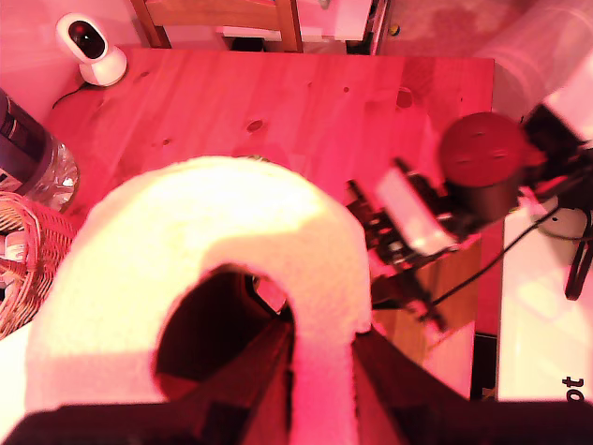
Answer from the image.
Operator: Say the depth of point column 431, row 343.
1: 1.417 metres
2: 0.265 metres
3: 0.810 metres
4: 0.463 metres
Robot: 4: 0.463 metres
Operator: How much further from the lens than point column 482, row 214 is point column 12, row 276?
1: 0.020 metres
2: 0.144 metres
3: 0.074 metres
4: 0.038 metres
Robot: 2: 0.144 metres
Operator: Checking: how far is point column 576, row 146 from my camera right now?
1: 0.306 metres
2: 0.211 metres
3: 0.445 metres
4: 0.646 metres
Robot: 1: 0.306 metres
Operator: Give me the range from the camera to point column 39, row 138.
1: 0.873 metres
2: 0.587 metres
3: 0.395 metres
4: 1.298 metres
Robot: 2: 0.587 metres
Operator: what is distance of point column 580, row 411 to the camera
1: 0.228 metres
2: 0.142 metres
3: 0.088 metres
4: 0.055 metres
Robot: 4: 0.055 metres
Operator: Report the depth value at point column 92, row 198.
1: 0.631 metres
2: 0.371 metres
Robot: 1: 0.631 metres
